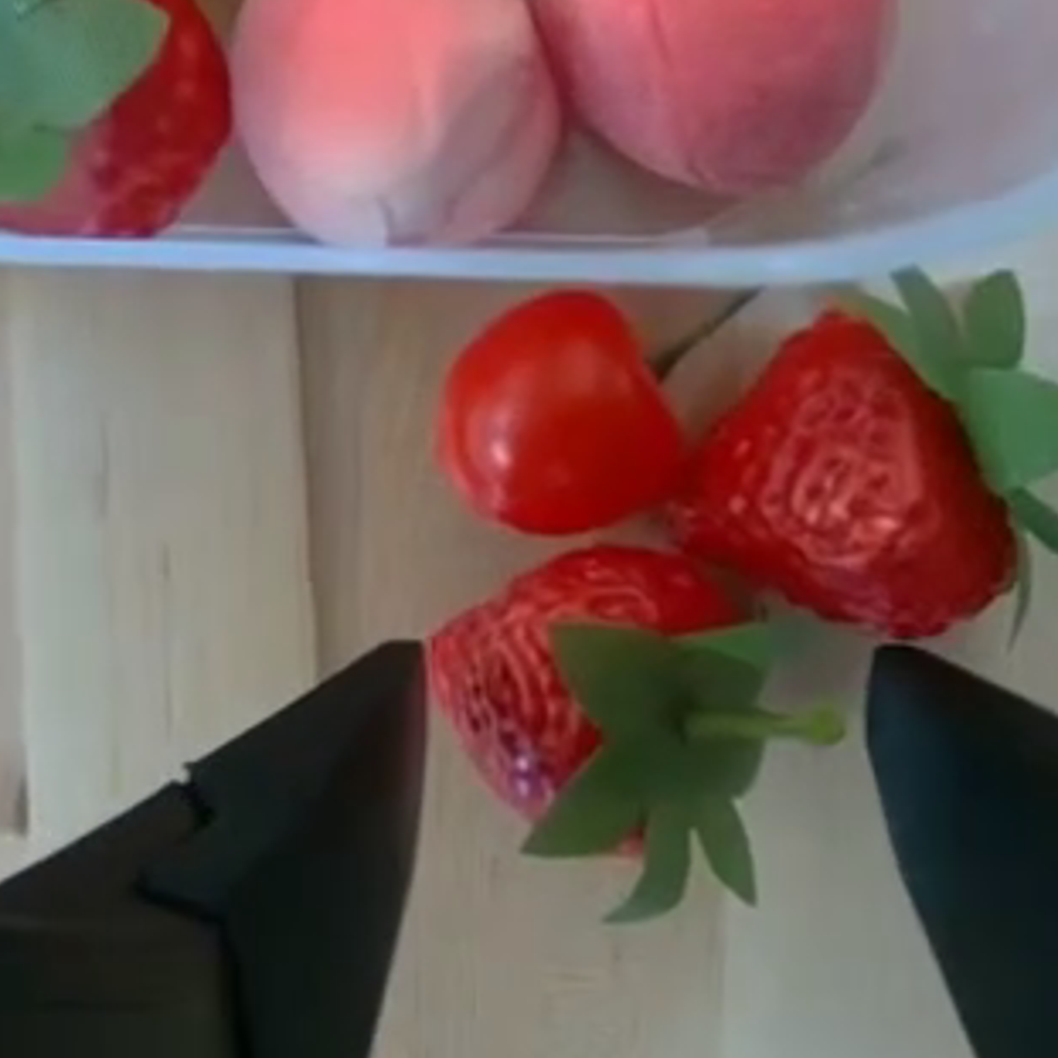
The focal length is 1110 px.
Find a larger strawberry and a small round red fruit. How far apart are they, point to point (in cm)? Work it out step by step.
Larger strawberry: at (848, 488), depth ≈ 9.8 cm
Small round red fruit: at (559, 413), depth ≈ 10.2 cm
Difference in the image plane ≈ 2.7 cm
Depth difference = 10.2 - 9.8 = 0.4 cm
Distance = sqrt(difference in the image plane^2 + depth difference^2) = sqrt(2.7^2 + 0.4^2) = 2.7 cm
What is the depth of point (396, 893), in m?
0.09
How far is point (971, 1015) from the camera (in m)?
0.09
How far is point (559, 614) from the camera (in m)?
0.10
